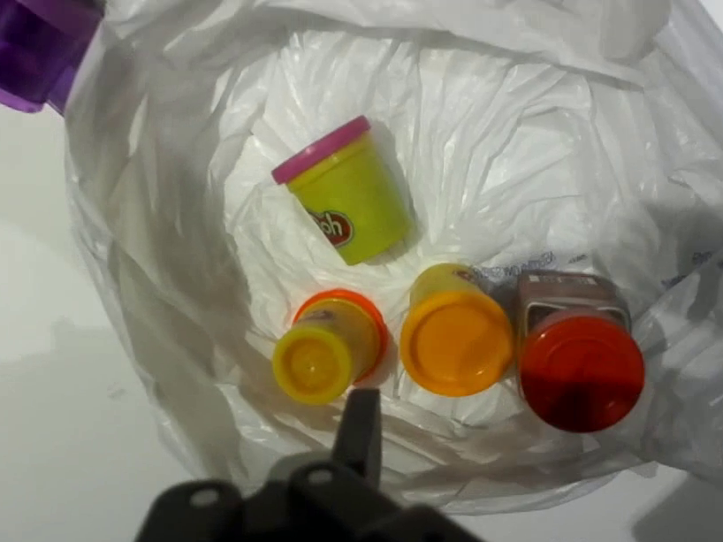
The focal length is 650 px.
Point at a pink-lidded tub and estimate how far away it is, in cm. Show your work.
Location: (353, 194)
Endpoints: (316, 142), (382, 256)
Apparent span = sqrt((382 - 316)^2 + (256 - 142)^2) = 132 px
True span ≈ 5.7 cm
Distance = focal length * true span / apparent span = 650 * 5.7 / 132 = 28.1 cm
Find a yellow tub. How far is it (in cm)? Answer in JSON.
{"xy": [317, 354], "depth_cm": 29.2}
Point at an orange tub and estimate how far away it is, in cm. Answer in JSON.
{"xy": [458, 339], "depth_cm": 27.7}
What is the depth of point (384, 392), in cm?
34.5
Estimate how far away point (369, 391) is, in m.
0.152
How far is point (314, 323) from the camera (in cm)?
29.7
